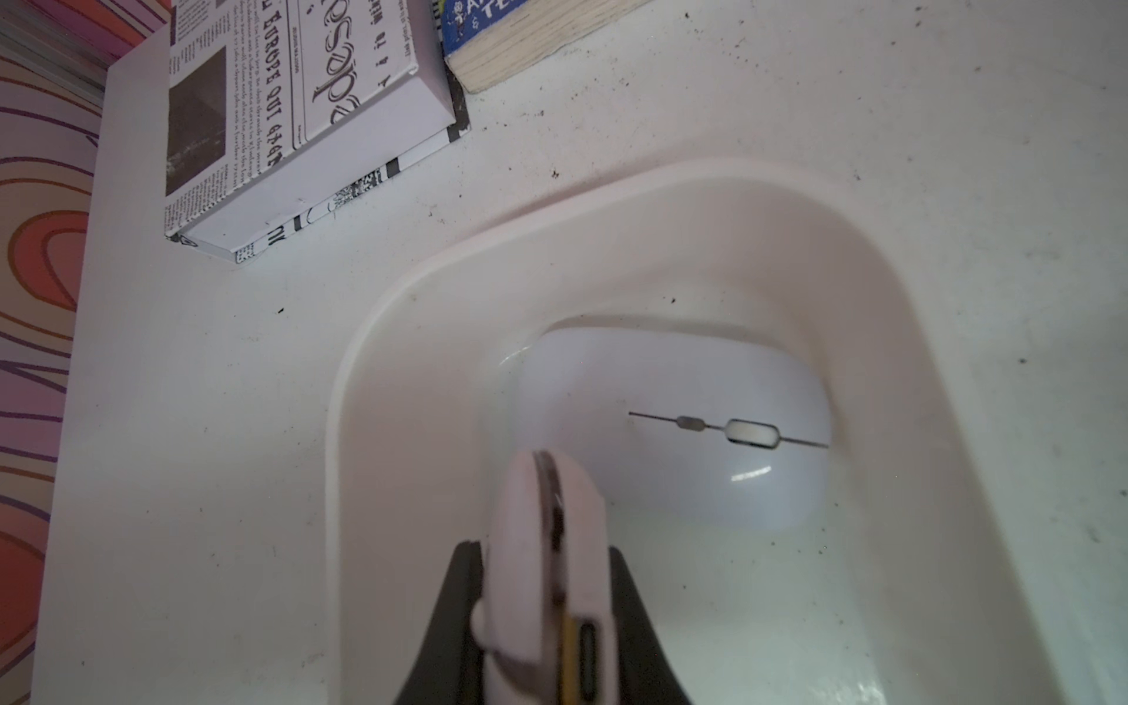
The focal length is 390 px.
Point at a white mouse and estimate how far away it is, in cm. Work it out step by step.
Location: (691, 422)
Opposite edges: (515, 404), (828, 445)
Apparent size = √((828 − 515)² + (445 − 404)²) = 316 px
Actual size ≈ 10.7 cm
Distance from the camera = focal length × actual size ÷ apparent size = 390 × 10.7 ÷ 316 = 13.2 cm
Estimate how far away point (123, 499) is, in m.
0.258
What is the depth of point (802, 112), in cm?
15.8
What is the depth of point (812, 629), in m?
0.126
